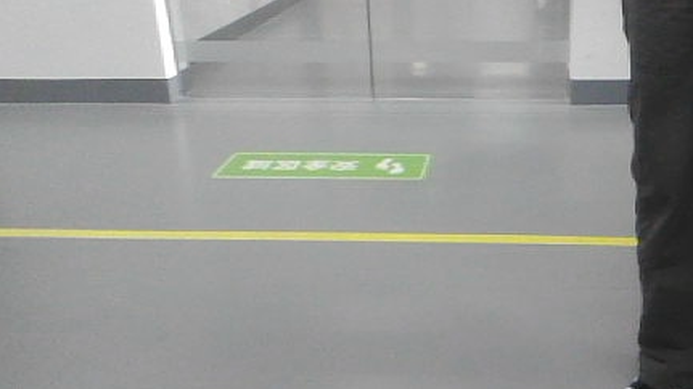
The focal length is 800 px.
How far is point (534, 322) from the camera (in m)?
1.88
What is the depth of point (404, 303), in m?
1.96
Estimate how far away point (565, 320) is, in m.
1.88
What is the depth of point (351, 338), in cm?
184.2
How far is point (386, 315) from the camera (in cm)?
190.6
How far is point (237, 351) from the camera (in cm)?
176.7
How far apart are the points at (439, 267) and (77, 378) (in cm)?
93.1
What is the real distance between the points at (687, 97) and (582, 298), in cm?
76.0
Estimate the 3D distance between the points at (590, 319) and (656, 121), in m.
0.69
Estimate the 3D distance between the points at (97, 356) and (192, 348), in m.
0.20
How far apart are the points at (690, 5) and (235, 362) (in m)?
1.15
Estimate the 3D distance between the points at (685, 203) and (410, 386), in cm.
68.9
